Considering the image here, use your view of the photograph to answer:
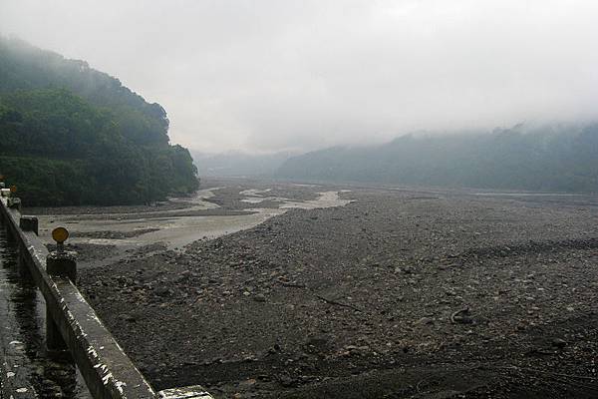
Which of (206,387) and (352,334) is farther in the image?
(352,334)

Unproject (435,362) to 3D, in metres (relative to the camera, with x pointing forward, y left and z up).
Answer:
(10.97, -3.36, -4.03)

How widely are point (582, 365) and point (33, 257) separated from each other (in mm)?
12304

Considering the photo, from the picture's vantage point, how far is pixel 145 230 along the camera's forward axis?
34312 mm

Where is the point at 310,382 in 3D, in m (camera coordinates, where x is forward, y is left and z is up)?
(10.02, -0.26, -4.13)

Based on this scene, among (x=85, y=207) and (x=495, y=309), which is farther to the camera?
(x=85, y=207)

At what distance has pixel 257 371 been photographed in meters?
10.6

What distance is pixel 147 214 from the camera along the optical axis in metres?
46.7

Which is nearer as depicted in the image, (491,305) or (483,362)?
(483,362)

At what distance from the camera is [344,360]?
36.3 ft

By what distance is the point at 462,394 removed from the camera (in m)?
9.52

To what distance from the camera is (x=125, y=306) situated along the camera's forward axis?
14969mm

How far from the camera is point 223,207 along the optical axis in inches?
2199

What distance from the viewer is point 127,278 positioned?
18516 millimetres

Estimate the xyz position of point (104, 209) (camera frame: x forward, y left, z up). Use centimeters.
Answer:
(5022, 2204, -118)

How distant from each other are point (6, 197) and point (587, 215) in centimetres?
5015

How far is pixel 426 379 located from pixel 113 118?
73458 mm

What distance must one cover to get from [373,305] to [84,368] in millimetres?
11624

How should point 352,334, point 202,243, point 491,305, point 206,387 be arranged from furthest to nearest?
point 202,243
point 491,305
point 352,334
point 206,387

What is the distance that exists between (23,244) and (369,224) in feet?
95.9

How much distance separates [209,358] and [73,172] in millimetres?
51268

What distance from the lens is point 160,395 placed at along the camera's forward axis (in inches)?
141

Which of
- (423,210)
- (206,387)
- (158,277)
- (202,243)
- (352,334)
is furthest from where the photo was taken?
(423,210)
